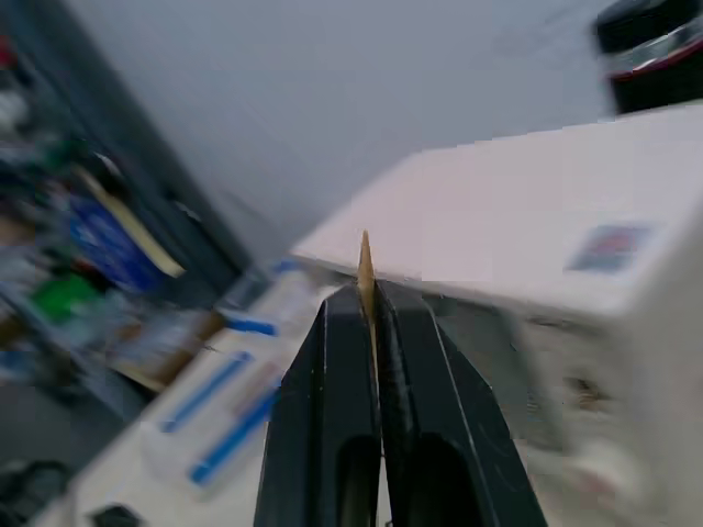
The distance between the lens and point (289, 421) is 6.0 cm.
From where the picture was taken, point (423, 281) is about 25.4 cm away.
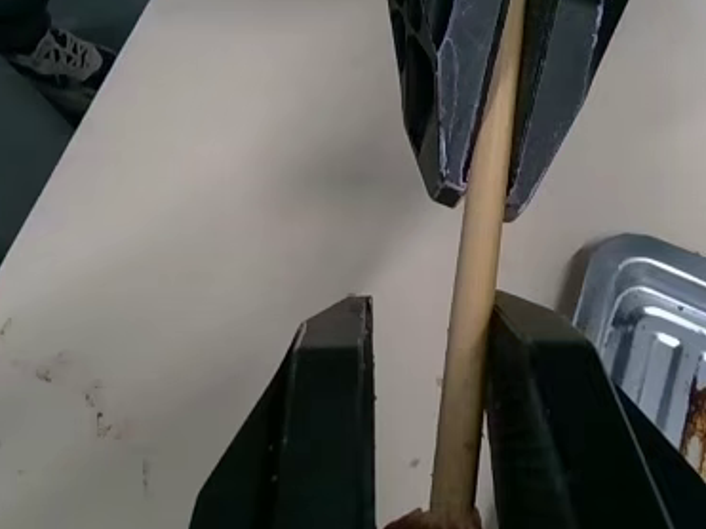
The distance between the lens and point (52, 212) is 18.0 cm.
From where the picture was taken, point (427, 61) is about 9.9 cm away.
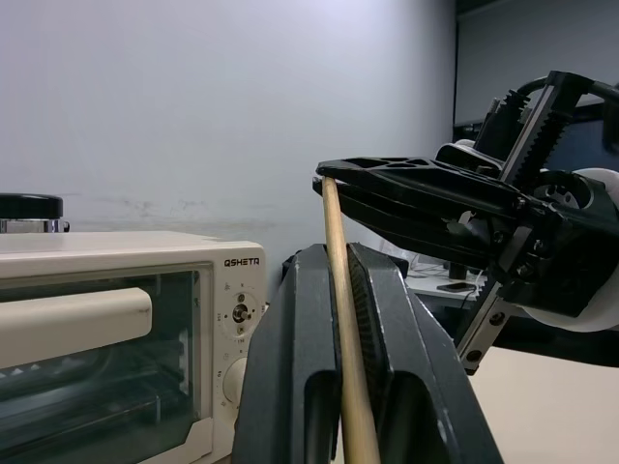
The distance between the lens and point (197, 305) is 31.6 cm.
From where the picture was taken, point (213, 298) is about 32.2 cm away.
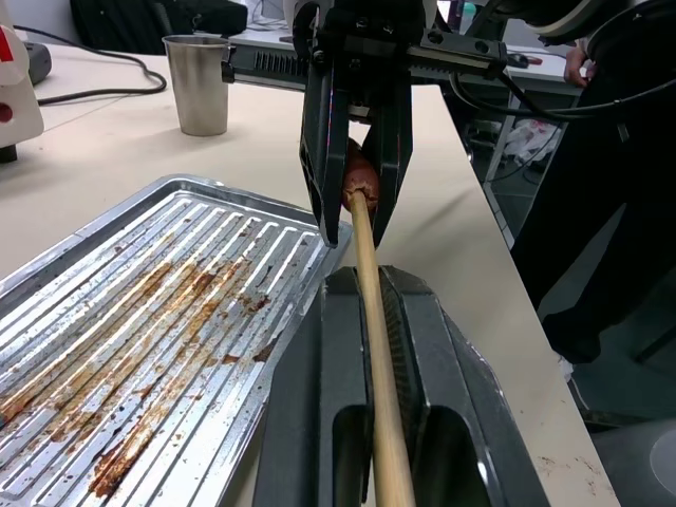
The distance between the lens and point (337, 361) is 6.4 cm.
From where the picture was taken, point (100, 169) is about 34.1 cm away.
